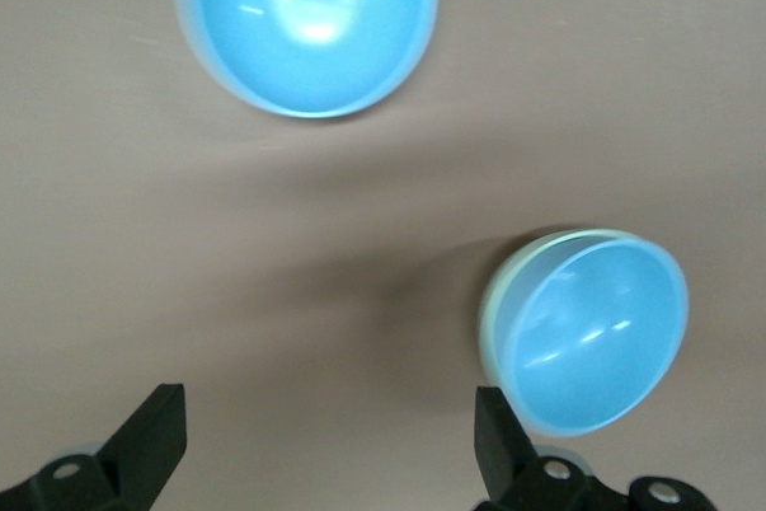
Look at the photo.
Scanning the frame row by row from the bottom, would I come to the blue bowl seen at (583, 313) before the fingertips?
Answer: no
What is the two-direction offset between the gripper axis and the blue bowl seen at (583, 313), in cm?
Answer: 17.0 to the right and 2.8 down
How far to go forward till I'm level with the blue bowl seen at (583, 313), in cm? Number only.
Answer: 19.0
